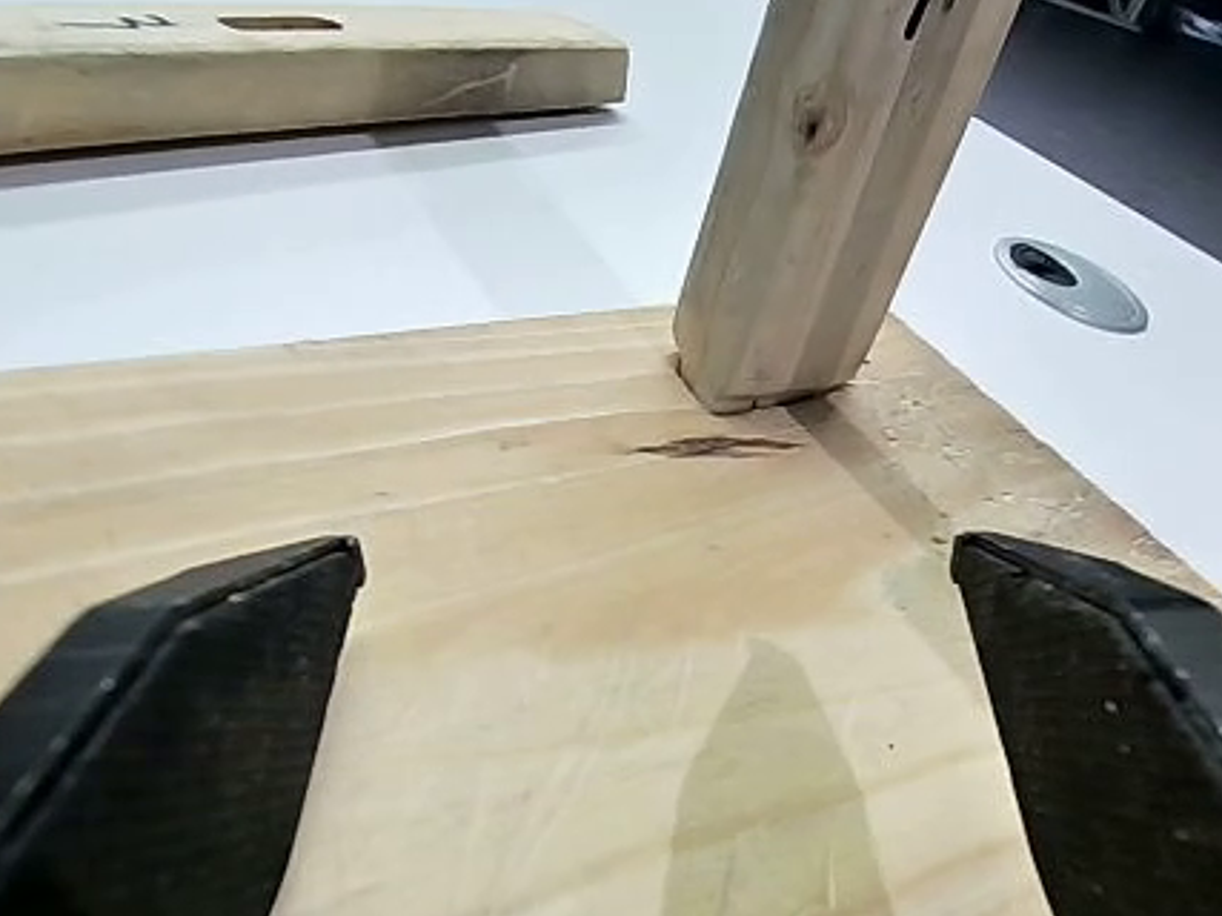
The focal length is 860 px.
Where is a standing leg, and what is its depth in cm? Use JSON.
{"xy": [880, 67], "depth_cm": 13.4}
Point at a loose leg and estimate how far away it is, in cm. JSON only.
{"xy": [176, 67], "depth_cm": 18.5}
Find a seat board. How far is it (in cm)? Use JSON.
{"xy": [548, 614], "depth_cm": 12.3}
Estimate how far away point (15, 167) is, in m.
0.177
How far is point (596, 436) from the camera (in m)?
0.154
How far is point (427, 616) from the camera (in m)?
0.117
